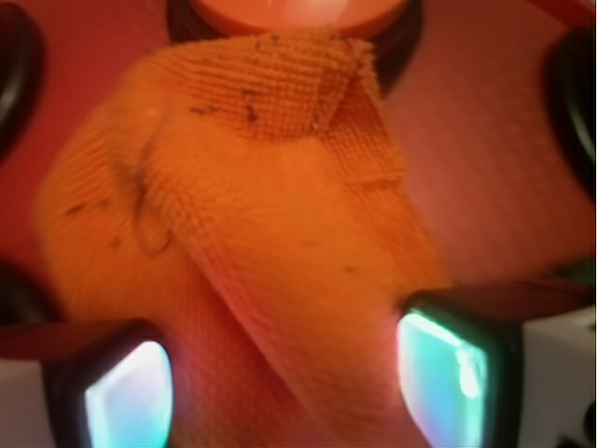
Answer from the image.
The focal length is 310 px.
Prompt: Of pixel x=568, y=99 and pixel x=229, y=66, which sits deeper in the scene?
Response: Pixel x=568, y=99.

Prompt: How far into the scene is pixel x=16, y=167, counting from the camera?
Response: Around 10.1 centimetres.

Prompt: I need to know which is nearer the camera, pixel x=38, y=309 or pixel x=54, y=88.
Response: Pixel x=38, y=309.

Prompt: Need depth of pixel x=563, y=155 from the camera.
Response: Around 9.9 centimetres.

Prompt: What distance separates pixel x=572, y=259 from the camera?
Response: Around 9.4 centimetres.

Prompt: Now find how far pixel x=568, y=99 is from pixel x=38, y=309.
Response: Around 18.4 centimetres.

